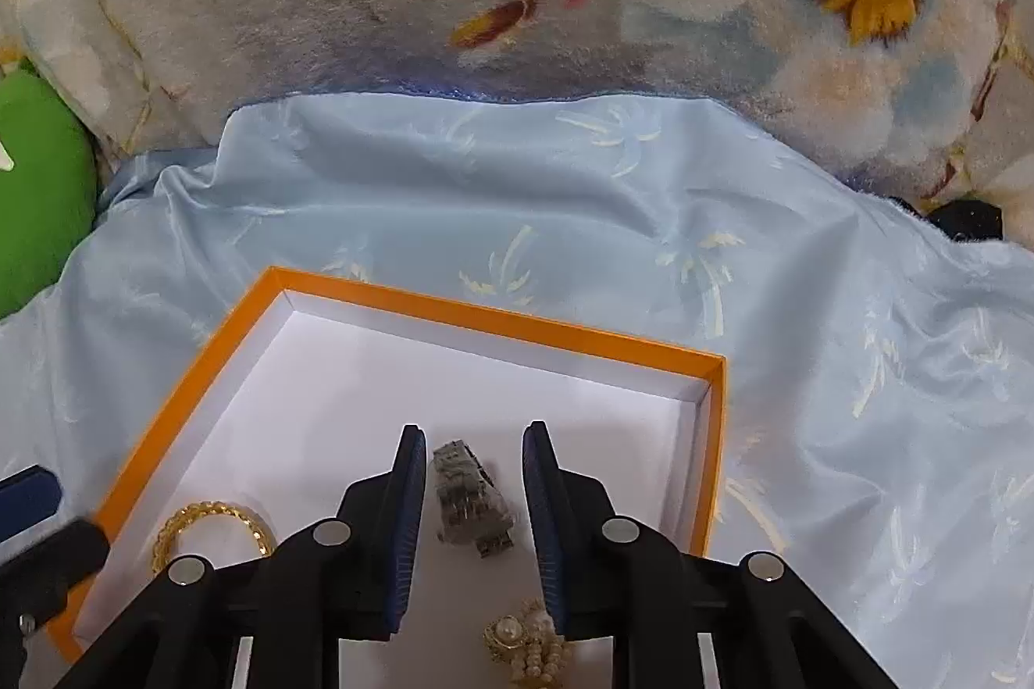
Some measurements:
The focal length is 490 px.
(1) Toward the silver watch near (472, 497), how far does the blue cloth near (861, 422) need to go in each camera direction: left/right, up/down, forward/back? Measure in millimetres.
Solution: 153 mm to the left, 18 mm down and 10 mm forward
(2) If the gripper fingers can only open to 9 mm, is the silver watch near (472, 497) narrow enough to fit between them? (Y/N)
Solution: N
